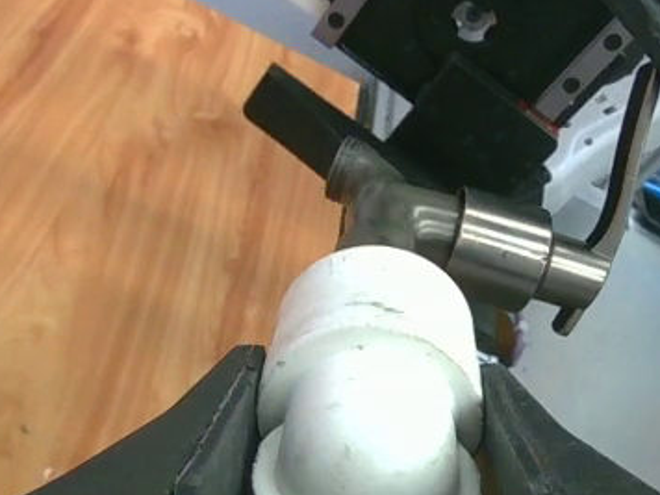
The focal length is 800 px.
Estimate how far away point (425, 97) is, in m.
0.280
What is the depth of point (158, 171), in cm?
56.5
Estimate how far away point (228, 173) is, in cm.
60.0
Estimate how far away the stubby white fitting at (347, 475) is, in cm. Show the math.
Actual size ~ 3.1 cm
Edges: (253, 472), (477, 480)
Apparent size = sqrt((477 - 253)**2 + (480 - 472)**2) = 224 px
Depth = focal length * actual size / apparent size = 800 * 3.1 / 224 = 11.1 cm
